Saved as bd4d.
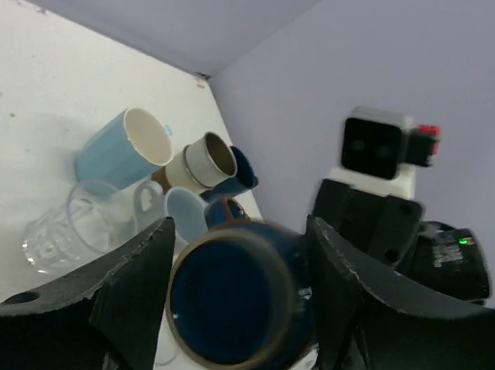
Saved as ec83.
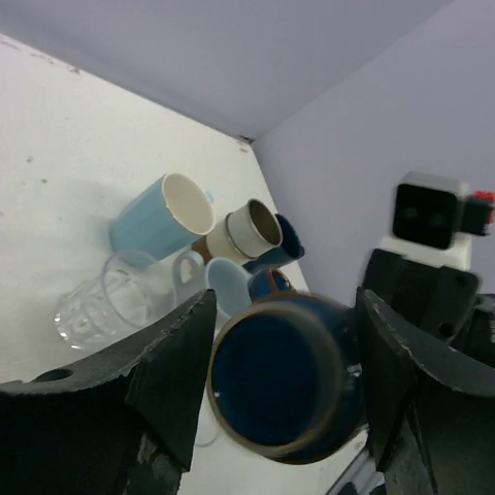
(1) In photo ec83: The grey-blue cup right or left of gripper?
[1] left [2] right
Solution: [1]
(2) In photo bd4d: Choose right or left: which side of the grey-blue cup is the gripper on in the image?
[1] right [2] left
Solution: [1]
